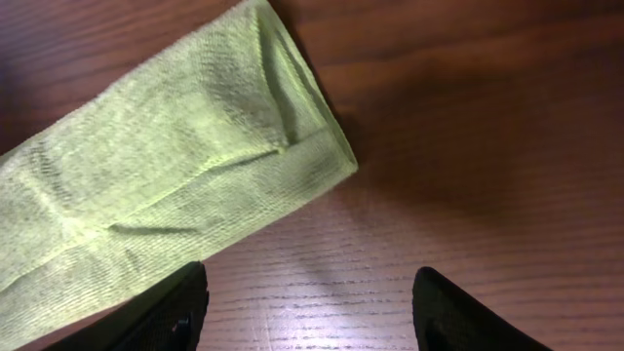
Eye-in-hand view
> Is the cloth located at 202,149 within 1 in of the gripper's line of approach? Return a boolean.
false
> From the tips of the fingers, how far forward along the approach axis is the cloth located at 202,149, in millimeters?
77 mm
